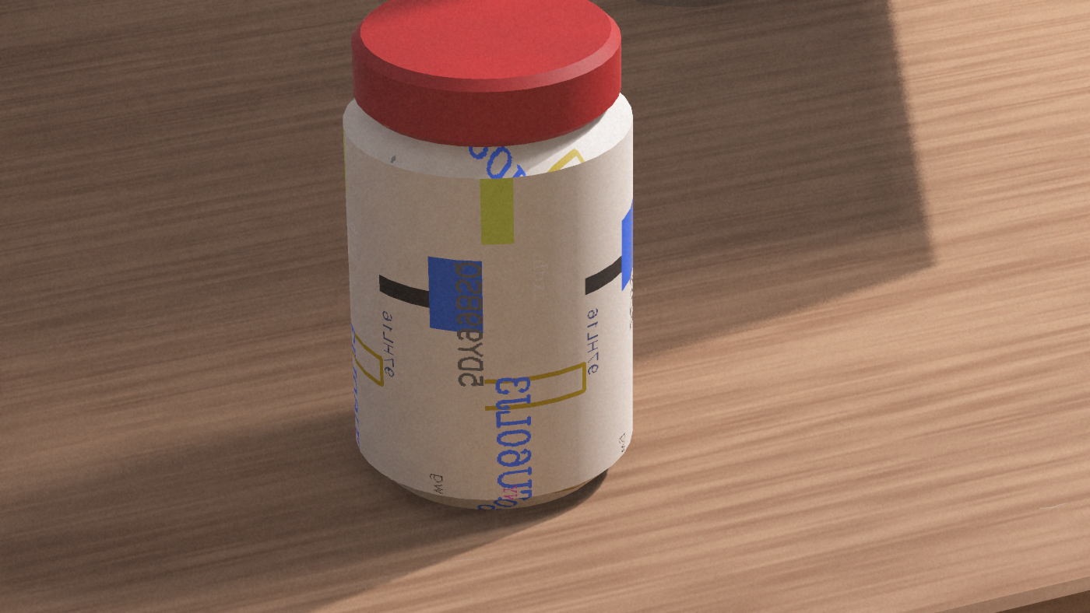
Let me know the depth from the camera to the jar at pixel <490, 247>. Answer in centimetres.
From the lens, the jar at pixel <490, 247> is about 69.2 centimeters away.
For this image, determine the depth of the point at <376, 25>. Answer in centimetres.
The estimated depth of the point at <376, 25> from the camera is 70.5 centimeters.
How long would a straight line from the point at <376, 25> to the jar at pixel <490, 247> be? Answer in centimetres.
The point at <376, 25> and the jar at pixel <490, 247> sit about 5.4 centimeters from each other.
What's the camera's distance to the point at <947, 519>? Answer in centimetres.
The distance from the camera to the point at <947, 519> is 72.2 centimeters.
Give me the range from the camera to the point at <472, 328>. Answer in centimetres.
The range from the camera to the point at <472, 328> is 70.1 centimeters.
